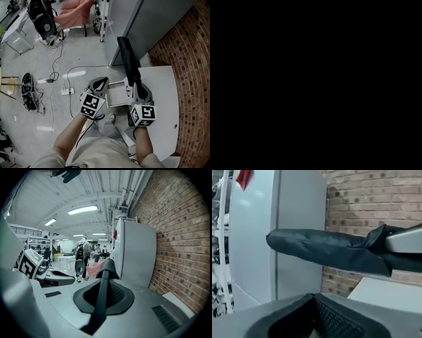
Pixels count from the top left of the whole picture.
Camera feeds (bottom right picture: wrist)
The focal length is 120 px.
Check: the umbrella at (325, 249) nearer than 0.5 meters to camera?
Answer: Yep.
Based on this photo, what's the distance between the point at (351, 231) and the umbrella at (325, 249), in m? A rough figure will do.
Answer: Around 0.76 meters.
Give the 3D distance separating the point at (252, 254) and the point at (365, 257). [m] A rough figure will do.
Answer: Around 0.59 meters.
